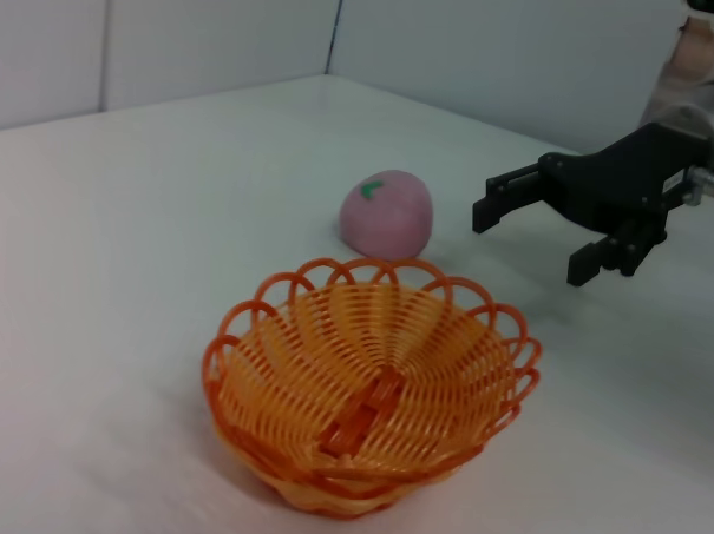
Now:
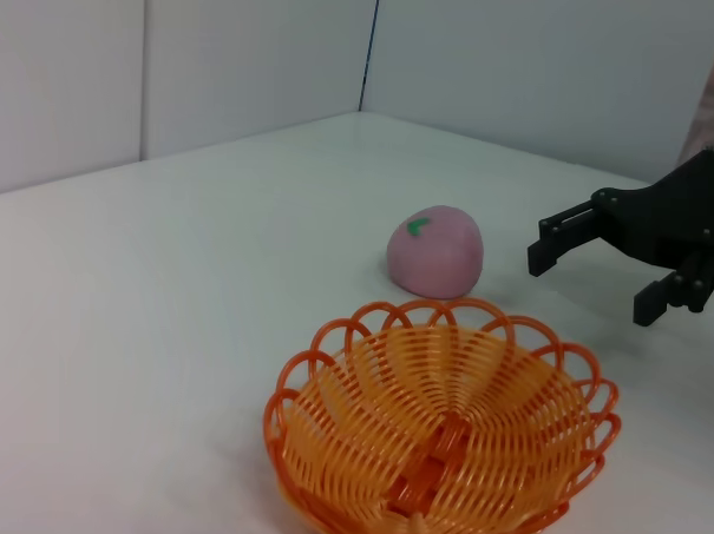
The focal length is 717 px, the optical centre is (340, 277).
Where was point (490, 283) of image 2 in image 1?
[436, 247]
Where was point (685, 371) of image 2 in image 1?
[613, 337]
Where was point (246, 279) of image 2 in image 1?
[198, 234]
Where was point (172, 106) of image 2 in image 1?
[133, 58]
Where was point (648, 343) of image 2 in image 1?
[580, 306]
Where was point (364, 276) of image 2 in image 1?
[316, 236]
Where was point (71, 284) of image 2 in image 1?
[22, 230]
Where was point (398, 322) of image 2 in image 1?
[342, 278]
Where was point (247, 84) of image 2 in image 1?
[210, 39]
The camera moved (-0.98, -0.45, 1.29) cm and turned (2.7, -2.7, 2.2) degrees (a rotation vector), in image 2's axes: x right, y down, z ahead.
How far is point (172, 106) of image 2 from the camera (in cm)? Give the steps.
Same point in image 1: (133, 58)
Lens distortion: small
Corrected for the turn = (133, 58) rotated by (-2.7, 2.7, -2.2) degrees = (164, 104)
Shift in x = 164 - 172 = -8 px, too small to triangulate
Depth by eye ≈ 61.5 cm
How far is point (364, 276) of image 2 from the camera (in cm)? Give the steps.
Same point in image 1: (316, 236)
Lens distortion: small
Corrected for the turn = (316, 236) rotated by (-2.7, 2.7, -2.2) degrees = (349, 270)
Shift in x = 349 - 364 = -15 px
Pixels from centre = 349 - 340 = 9 px
Depth = (focal length * move right - pixels from centre * move ahead) / shift = (717 * (-0.98) - 9 * 1.29) / (-15) = (-702.66 - 11.61) / (-15) = -714.27 / (-15) = 47.6 cm
